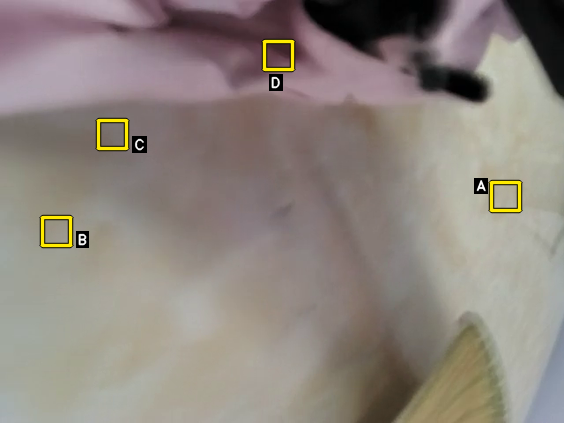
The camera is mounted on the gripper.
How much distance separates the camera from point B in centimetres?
I'd estimate 8.4cm.
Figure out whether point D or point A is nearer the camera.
Point D is nearer the lens.
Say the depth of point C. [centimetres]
The camera is 9.0cm from point C.
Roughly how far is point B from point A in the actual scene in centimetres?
My estimate is 26.9cm.
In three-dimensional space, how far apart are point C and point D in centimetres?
Roughly 4.1cm.
